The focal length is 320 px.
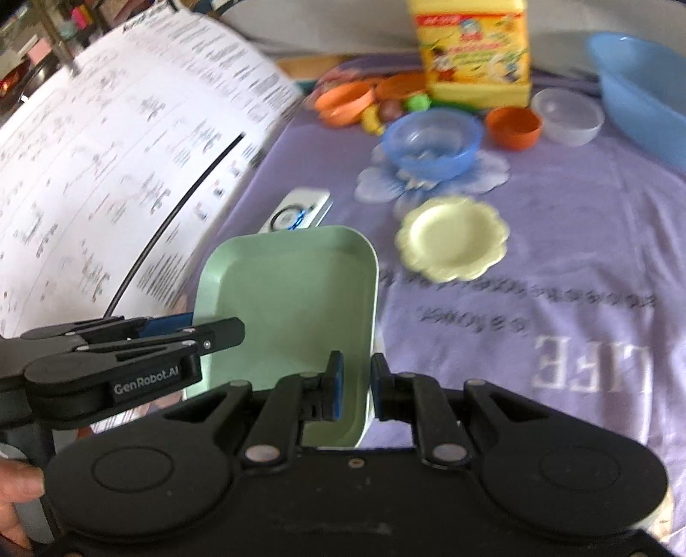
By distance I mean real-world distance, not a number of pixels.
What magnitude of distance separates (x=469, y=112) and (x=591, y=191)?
0.664ft

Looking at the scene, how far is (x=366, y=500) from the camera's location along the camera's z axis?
0.044 metres

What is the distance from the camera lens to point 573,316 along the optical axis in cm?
20.6

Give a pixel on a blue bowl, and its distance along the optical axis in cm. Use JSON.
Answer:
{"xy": [431, 142], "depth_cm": 35.4}

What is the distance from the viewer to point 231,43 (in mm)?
497

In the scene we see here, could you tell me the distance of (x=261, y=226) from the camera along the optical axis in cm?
37.3

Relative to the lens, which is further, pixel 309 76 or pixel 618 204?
pixel 309 76

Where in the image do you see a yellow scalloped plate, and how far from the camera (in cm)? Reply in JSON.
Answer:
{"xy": [452, 244], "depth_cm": 27.4}

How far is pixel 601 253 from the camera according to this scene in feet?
0.728

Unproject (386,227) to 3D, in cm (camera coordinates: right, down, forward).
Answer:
(3.2, -5.6, 31.1)

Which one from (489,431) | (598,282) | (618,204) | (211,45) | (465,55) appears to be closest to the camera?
(489,431)

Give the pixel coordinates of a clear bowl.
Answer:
[566,116]

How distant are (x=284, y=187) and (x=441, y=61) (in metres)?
0.274

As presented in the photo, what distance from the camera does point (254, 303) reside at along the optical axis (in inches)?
7.64

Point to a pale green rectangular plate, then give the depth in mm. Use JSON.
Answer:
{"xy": [292, 291], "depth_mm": 190}

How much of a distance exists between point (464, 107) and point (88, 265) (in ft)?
1.849

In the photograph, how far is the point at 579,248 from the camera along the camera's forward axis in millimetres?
232

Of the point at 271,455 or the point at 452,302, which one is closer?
the point at 271,455

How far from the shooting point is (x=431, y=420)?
0.069 meters

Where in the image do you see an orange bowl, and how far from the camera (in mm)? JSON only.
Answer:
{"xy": [515, 127], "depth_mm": 315}

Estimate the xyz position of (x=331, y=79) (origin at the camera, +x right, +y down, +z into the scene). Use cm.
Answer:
(-4.6, -40.1, 53.2)

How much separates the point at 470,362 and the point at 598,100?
463 millimetres
